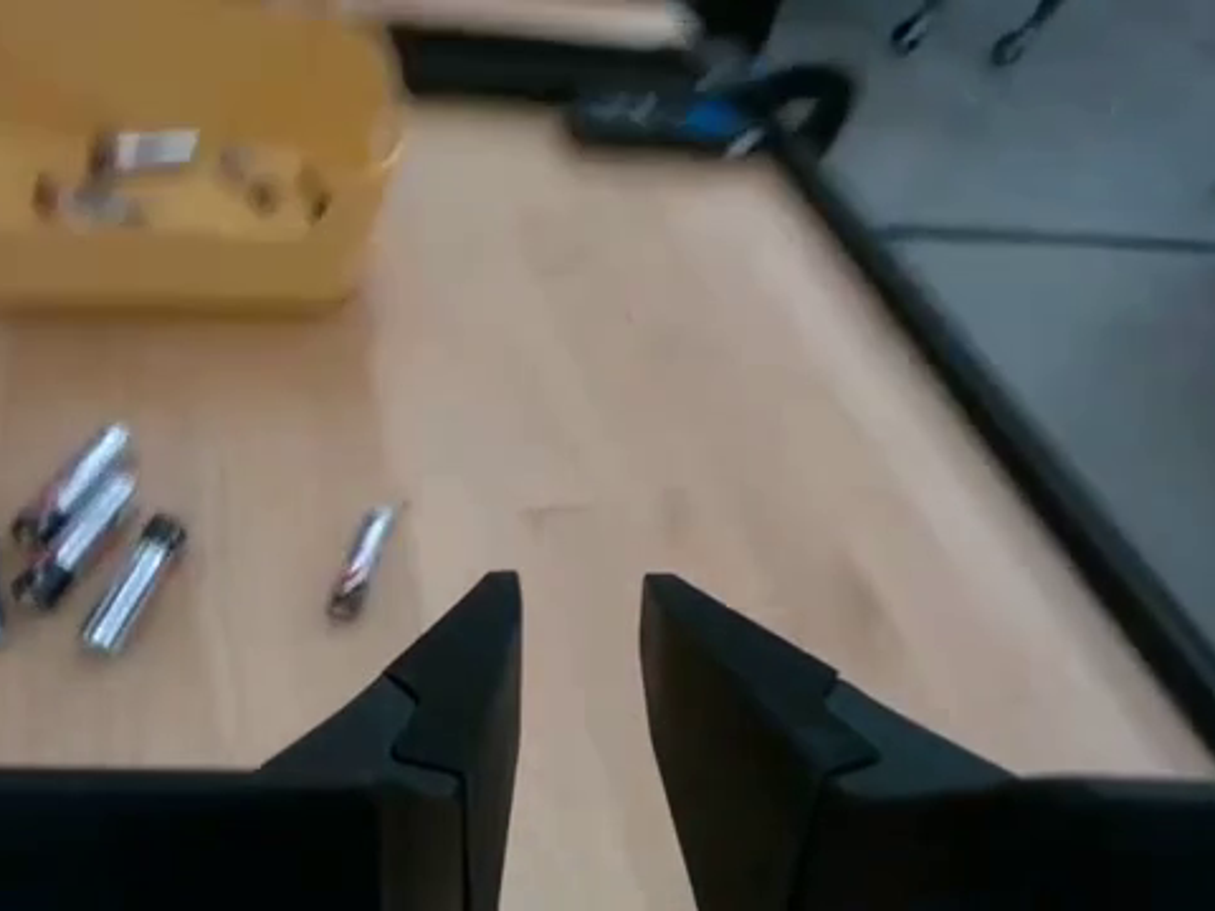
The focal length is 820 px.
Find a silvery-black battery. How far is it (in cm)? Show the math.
Position in the image: (39, 585)
Endpoints: (25, 603), (135, 480)
Apparent size = √((135 - 25)² + (603 - 480)²) = 165 px
Real size ≈ 5.2 cm
Depth = focal length · real size / apparent size = 820 · 5.2 / 165 = 25.8 cm
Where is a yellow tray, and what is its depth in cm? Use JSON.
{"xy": [6, 77], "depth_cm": 37.2}
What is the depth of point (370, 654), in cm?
27.5
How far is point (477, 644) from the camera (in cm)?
8.1
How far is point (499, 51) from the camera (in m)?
0.536
